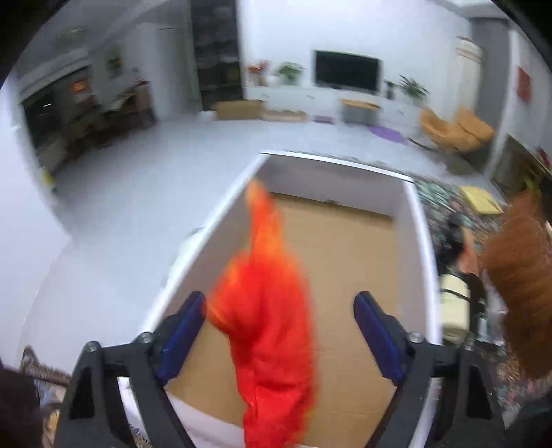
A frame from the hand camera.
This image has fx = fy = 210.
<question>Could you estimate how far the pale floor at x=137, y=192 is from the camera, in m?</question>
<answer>1.58</answer>
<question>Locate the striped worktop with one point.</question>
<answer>no striped worktop in view</answer>
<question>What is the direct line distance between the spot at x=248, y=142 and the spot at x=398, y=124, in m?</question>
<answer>1.97</answer>
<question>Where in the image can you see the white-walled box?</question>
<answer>x=338, y=161</answer>
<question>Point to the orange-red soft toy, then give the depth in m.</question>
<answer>x=265, y=310, 0.13 meters</answer>
